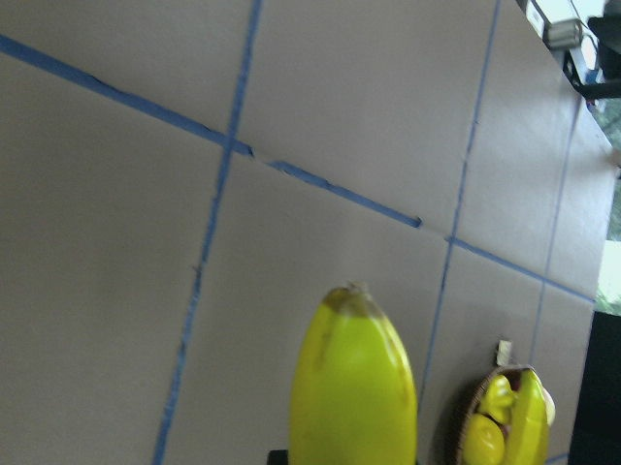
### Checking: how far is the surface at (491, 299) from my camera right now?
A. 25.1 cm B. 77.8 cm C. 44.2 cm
B

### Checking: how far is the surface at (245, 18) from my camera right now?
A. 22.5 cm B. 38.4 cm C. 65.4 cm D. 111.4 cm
B

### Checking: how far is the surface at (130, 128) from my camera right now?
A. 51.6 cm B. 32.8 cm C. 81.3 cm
B

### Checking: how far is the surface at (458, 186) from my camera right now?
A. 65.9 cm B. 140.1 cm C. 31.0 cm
A

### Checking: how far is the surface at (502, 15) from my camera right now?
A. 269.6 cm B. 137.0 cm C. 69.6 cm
C

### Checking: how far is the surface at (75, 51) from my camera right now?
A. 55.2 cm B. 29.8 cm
B

